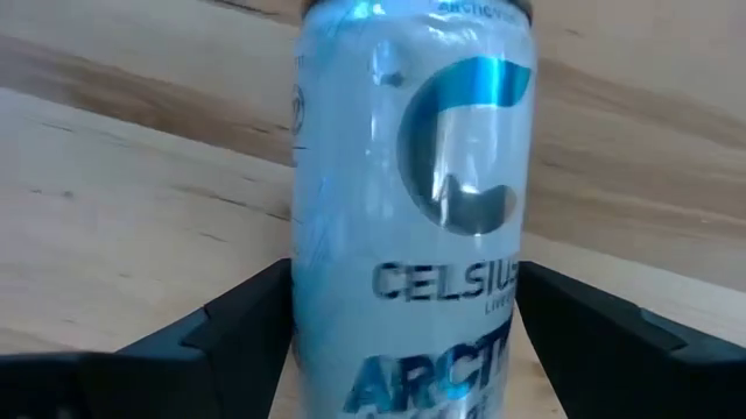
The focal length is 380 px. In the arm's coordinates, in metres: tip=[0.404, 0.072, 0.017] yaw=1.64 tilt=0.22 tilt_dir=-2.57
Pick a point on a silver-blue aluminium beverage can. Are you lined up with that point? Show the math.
Silver-blue aluminium beverage can: at (408, 221)
Spot straight below the gripper: (417, 273)
Gap right in the image ≈ -0.002 m
Gap up in the image ≈ 0.021 m
Image right, in the arm's axes = (cos(yaw), sin(yaw)) = (cos(1.64), sin(1.64)) = (-0.069, 0.998)
Image up, in the arm's axes = (-sin(yaw), cos(yaw)) = (-0.998, -0.069)
Move = gap right × image right + gap up × image up = -0.002 × (-0.069, 0.998) + 0.021 × (-0.998, -0.069) = (-0.021, -0.003) m
New position = tip + move = (0.404, 0.072) + (-0.021, -0.003) = (0.383, 0.069) m
Length of the move = √((-0.021)² + (-0.003)²) = 0.021 m
Lined up (within 0.02 m)? 0.021 ≥ 0.02, so no
